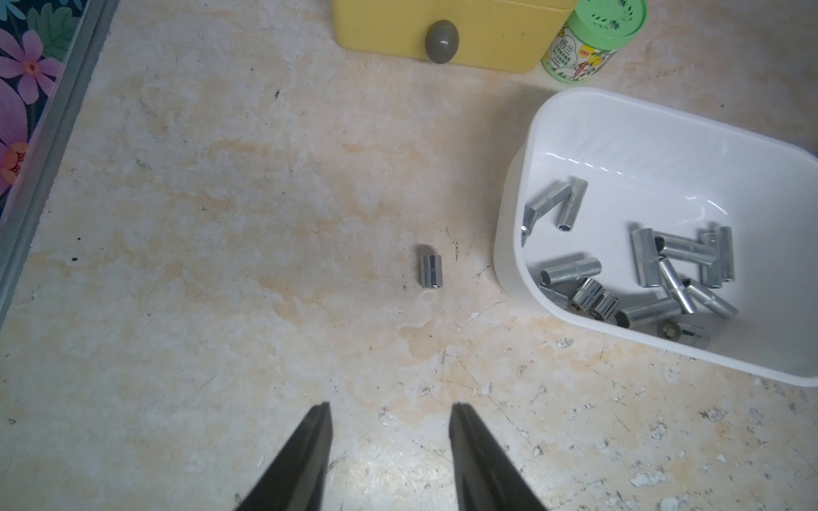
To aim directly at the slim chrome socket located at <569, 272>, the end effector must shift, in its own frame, down.
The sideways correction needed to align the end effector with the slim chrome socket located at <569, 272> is 145 millimetres to the right.
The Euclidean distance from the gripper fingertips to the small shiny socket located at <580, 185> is 259 millimetres.
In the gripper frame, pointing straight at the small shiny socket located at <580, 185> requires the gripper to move up.
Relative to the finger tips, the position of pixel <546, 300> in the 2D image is higher.
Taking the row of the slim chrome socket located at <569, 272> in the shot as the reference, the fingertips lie below it.
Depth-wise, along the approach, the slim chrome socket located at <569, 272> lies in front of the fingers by 148 millimetres.
